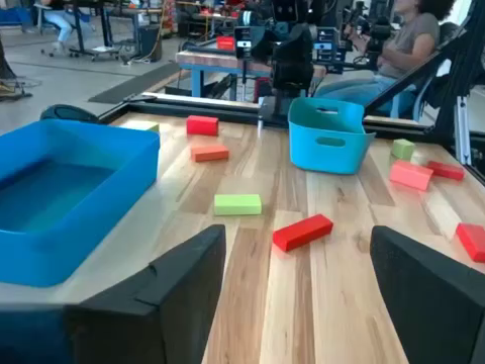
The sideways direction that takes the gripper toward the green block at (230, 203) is left.
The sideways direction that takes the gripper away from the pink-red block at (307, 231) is left.
